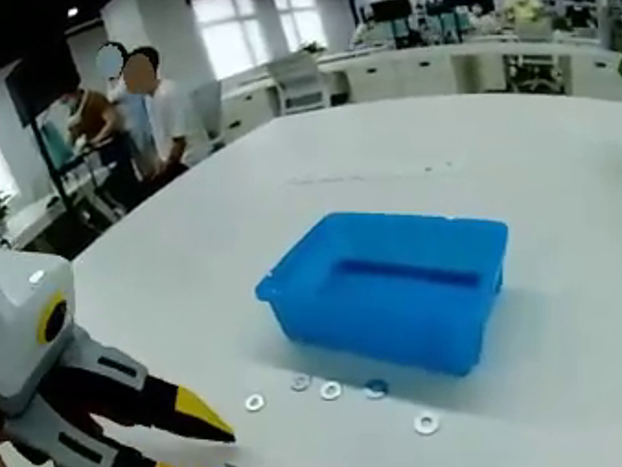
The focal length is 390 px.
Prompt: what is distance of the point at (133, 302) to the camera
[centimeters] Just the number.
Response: 46.7

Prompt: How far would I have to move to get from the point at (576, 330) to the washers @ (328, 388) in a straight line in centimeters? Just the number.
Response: 18.9

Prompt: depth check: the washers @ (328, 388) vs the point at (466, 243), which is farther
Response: point at (466, 243)

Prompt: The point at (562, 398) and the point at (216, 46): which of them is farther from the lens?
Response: point at (216, 46)

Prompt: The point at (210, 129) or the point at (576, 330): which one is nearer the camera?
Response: point at (576, 330)

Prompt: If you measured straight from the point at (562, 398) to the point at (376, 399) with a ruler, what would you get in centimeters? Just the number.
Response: 12.4

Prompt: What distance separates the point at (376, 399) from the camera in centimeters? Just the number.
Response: 23.6

